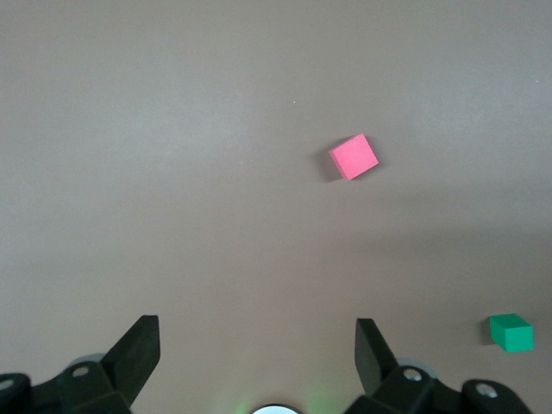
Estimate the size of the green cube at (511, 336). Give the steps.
Real size ~ 7.1 cm
Endpoints: (510, 314), (513, 351)
Size in pixels = sqrt((513 - 510)**2 + (351 - 314)**2) = 37 px
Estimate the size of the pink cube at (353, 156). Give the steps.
Real size ~ 6.4 cm
Endpoints: (337, 166), (370, 147)
Size in pixels = sqrt((370 - 337)**2 + (166 - 147)**2) = 38 px
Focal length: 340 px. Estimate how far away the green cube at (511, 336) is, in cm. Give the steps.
Depth = focal length * real size / size in pixels = 340 * 7.1 / 37 = 65.2 cm
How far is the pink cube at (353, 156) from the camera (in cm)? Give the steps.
Depth = focal length * real size / size in pixels = 340 * 6.4 / 38 = 57.3 cm
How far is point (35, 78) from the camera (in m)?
0.63
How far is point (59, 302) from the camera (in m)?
0.71
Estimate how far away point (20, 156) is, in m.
0.66
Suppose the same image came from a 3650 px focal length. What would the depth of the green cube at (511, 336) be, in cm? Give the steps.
Depth = focal length * real size / size in pixels = 3650 * 7.1 / 37 = 700.4 cm
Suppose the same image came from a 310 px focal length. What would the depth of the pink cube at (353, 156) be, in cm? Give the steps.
Depth = focal length * real size / size in pixels = 310 * 6.4 / 38 = 52.2 cm
